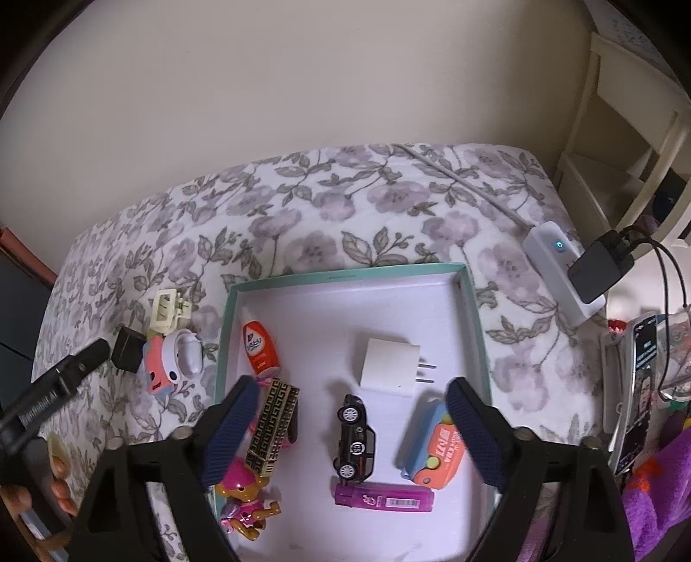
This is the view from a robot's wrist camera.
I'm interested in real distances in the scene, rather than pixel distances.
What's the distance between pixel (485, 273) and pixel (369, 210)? The 3D distance between pixel (485, 273) and pixel (369, 210) comes to 150 mm.
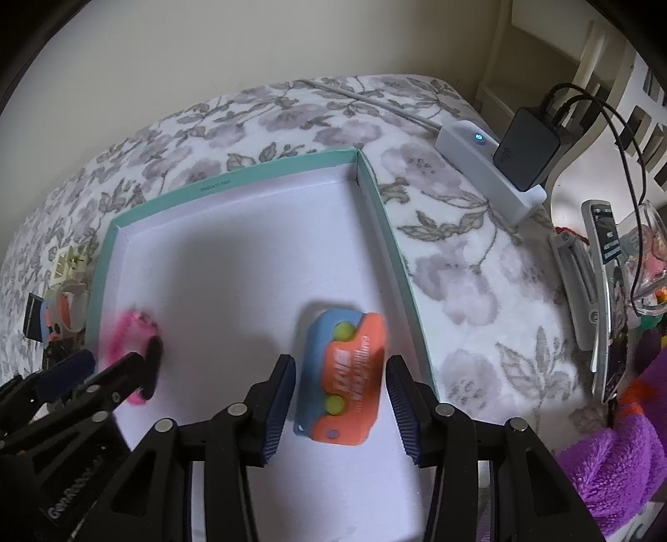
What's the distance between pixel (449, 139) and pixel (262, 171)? The 3D distance between pixel (449, 139) and pixel (262, 171) comes to 170 mm.
